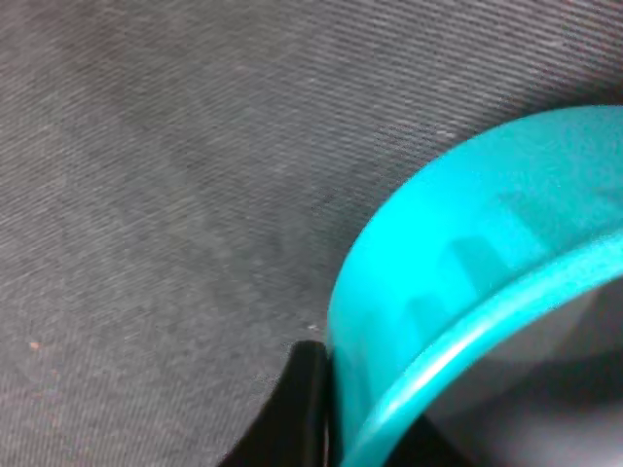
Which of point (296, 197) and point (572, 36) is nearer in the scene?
point (572, 36)

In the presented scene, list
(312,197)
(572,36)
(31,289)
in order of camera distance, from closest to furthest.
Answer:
(572,36) < (312,197) < (31,289)

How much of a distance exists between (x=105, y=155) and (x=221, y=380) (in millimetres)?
83

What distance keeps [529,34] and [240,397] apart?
5.55 inches

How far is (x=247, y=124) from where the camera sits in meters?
0.16

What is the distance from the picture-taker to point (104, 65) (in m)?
0.16

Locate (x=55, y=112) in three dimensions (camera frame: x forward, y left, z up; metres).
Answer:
(0.167, 0.071, 0.033)

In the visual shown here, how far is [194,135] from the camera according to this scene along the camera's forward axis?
0.17 m

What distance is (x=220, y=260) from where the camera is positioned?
18.1cm

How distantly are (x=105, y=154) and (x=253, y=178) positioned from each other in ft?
0.14

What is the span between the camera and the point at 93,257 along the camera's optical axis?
0.18 m

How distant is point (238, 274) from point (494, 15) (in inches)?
3.97

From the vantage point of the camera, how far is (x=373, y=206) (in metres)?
0.17

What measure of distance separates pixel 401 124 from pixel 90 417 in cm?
14.9

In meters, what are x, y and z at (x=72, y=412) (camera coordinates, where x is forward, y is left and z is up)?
(0.212, 0.084, -0.064)

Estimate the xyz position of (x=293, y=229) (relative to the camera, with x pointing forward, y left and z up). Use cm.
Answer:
(17.4, 0.5, 0.1)

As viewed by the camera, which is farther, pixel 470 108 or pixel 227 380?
pixel 227 380

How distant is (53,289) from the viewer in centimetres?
19.2

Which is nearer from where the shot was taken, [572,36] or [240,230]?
[572,36]

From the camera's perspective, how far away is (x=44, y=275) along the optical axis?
0.623 ft

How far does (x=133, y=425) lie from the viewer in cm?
21.1

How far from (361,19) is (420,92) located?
2.4cm

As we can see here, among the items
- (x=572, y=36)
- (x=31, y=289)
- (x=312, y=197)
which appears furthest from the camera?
(x=31, y=289)
